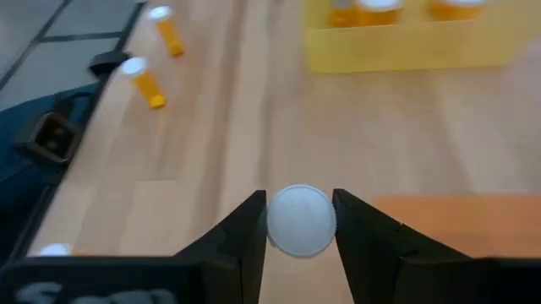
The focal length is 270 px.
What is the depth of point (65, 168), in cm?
30.9
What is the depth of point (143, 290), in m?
0.036
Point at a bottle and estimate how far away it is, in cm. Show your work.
Location: (382, 13)
Endpoints: (357, 13), (399, 13)
Apparent span = 399 - 357 = 42 px
Physical span ≈ 4.4 cm
Depth = focal length * physical span / apparent span = 270 * 4.4 / 42 = 28.3 cm
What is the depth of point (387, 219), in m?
0.078
